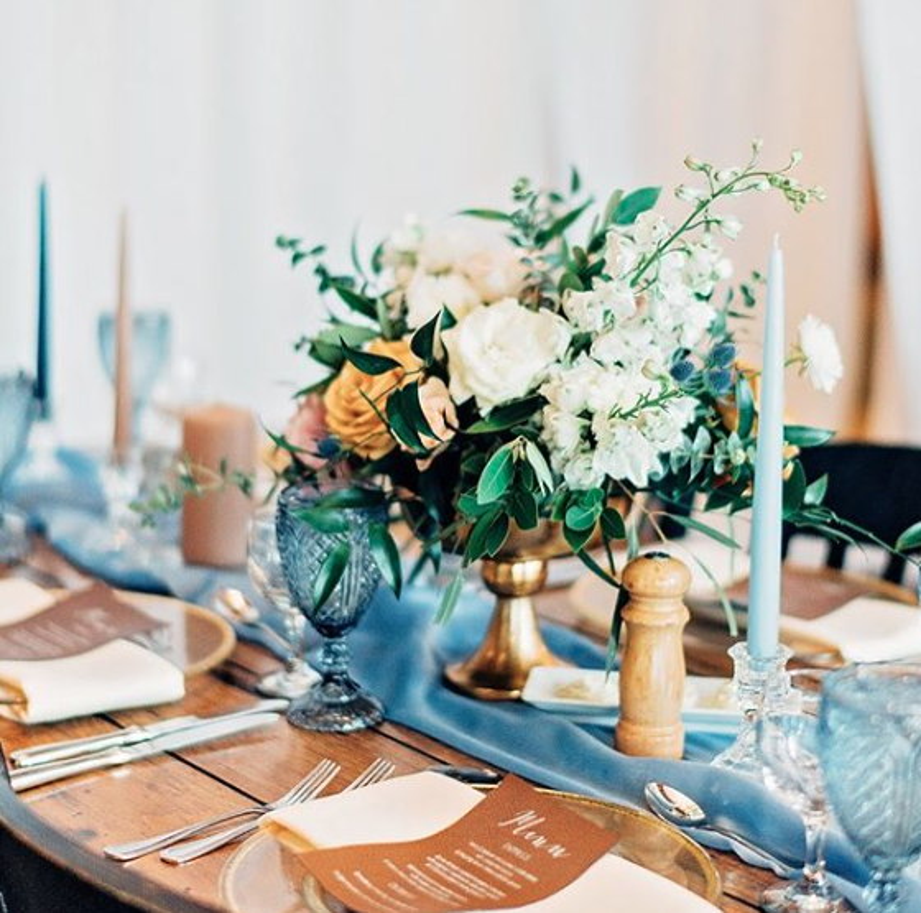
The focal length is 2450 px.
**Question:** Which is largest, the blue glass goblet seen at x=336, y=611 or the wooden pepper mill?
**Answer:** The bigger one is the blue glass goblet.

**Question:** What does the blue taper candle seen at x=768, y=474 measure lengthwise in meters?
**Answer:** Approximately 0.27 m.

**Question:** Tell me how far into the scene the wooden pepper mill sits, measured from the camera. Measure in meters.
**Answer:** Estimated at 1.70 m.

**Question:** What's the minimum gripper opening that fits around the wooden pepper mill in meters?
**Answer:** Just about 0.04 m.

